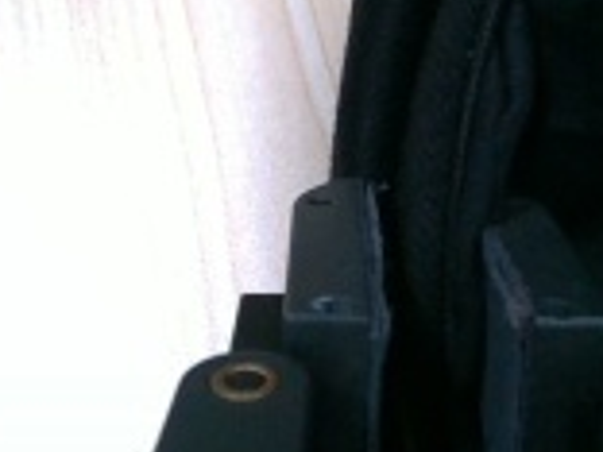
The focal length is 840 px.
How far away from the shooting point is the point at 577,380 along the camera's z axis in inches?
2.77

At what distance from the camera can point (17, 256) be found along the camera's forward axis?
15.4cm

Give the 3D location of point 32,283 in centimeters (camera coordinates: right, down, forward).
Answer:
(-4.8, 1.0, 15.2)

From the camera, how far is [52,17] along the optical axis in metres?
0.170

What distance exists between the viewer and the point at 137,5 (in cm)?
17.0

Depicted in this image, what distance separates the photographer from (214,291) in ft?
0.490

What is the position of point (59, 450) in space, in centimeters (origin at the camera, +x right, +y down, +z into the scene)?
(-4.0, 3.7, 14.3)

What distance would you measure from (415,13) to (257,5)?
3.20 inches

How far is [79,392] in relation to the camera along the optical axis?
14.6 centimetres

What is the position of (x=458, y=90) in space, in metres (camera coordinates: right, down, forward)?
(0.016, -0.014, 0.086)

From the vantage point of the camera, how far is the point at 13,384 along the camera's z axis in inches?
5.77

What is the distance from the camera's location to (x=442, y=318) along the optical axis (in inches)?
3.38

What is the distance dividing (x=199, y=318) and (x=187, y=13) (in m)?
0.063

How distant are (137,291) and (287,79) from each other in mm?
49

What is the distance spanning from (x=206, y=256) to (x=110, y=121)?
0.111 feet

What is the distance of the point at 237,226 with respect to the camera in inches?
6.03

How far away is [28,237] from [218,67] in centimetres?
4.8
